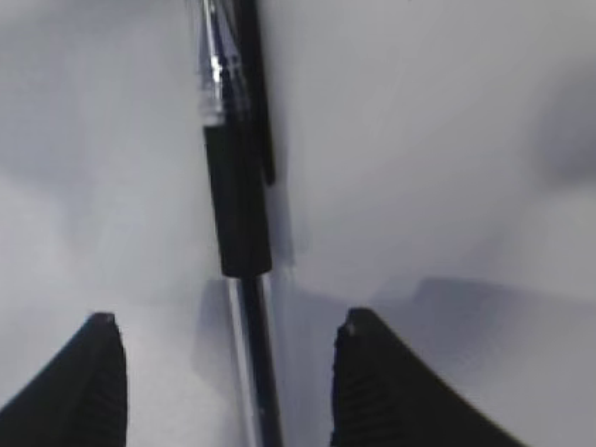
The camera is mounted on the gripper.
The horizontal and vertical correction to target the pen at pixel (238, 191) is 0.3 centimeters to the right and 1.7 centimeters up.
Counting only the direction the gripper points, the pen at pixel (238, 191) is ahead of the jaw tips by 2.1 centimeters.
